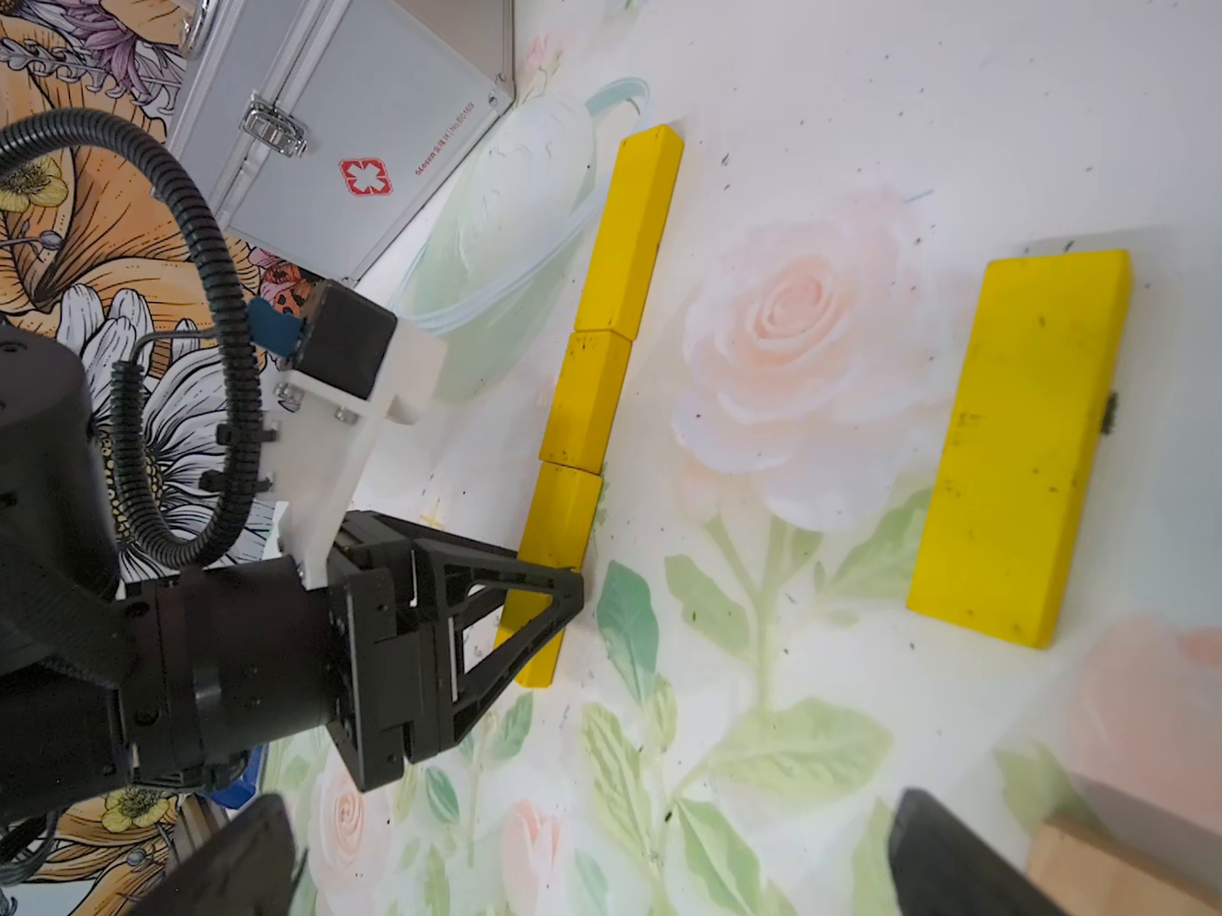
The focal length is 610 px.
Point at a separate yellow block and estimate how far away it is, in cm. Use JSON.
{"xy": [589, 387], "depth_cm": 28.2}
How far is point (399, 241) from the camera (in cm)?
52.3
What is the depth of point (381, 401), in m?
0.213
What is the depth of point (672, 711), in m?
0.225
